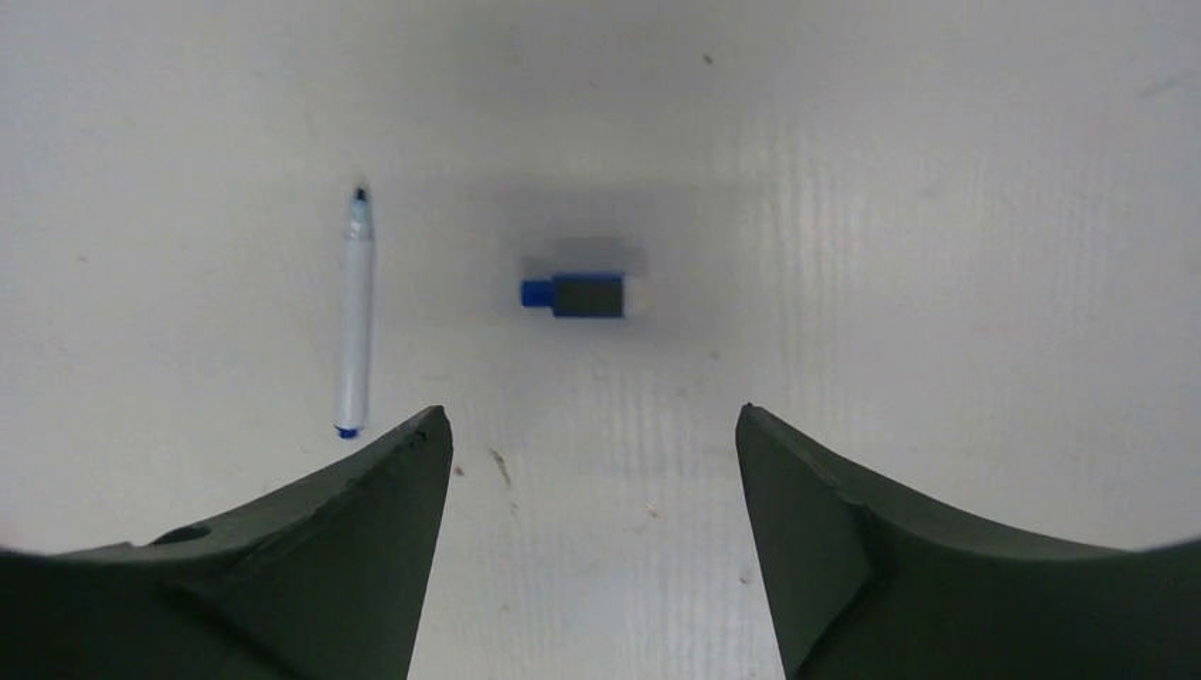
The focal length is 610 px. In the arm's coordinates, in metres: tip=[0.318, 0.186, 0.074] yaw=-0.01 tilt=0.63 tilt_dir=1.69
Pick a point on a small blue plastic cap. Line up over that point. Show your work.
Small blue plastic cap: at (536, 289)
Spot straight below the gripper: (615, 350)
Gap right in the image ≈ -0.025 m
Gap up in the image ≈ 0.023 m
Image right, in the arm's axes = (cos(yaw), sin(yaw)) = (cos(-0.01), sin(-0.01)) = (1.000, -0.010)
Image up, in the arm's axes = (-sin(yaw), cos(yaw)) = (0.010, 1.000)
Move = gap right × image right + gap up × image up = -0.025 × (1.000, -0.010) + 0.023 × (0.010, 1.000) = (-0.025, 0.023) m
Target = tip + move = (0.318, 0.186) + (-0.025, 0.023) = (0.293, 0.209) m
Length of the move = √((-0.025)² + 0.023²) = 0.034 m
Lined up before moving (within 0.02 m)? 0.034 ≥ 0.02, so no
